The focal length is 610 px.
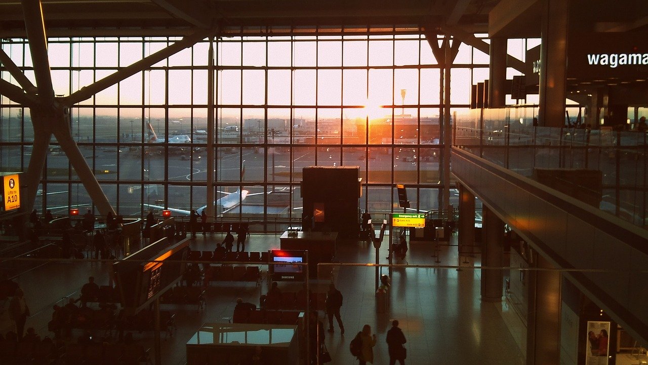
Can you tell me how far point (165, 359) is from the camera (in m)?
8.10

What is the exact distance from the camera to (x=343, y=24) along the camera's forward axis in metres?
29.6

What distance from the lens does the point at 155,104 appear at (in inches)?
1221

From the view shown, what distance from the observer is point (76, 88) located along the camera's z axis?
104 feet

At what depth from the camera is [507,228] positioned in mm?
23734

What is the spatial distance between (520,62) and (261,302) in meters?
19.3

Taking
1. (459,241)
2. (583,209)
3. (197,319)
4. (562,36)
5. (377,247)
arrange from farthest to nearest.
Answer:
(459,241) > (377,247) > (562,36) > (197,319) > (583,209)

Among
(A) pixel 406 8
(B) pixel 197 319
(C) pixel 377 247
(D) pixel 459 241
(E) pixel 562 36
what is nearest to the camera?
(B) pixel 197 319

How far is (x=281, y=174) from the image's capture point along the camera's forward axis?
31.0 meters

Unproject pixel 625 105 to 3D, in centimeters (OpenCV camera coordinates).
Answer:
(803, -204, 1636)

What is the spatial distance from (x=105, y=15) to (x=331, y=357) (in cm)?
2599

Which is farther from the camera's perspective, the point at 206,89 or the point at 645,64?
the point at 206,89

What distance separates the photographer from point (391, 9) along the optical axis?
91.7 ft

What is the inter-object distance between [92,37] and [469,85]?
18892 millimetres

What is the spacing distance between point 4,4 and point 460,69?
71.3ft

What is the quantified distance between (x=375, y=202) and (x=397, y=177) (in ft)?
13.7

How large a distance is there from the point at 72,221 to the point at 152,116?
21.4 feet

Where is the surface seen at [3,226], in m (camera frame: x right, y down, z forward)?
(-11.83, 1.61, 22.66)

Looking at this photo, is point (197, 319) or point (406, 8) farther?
point (406, 8)

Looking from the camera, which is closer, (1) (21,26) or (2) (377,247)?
(2) (377,247)

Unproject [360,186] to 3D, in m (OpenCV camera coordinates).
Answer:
(1.58, 0.16, 26.39)

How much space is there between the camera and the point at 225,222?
29.0 meters

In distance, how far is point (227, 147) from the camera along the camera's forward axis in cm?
3062
